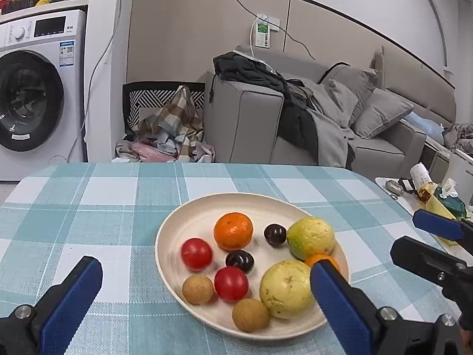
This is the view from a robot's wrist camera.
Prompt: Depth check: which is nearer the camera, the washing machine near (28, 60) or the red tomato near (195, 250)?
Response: red tomato

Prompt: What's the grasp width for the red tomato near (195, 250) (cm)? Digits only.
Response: 3.0

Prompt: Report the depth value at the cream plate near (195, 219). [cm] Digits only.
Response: 28.7

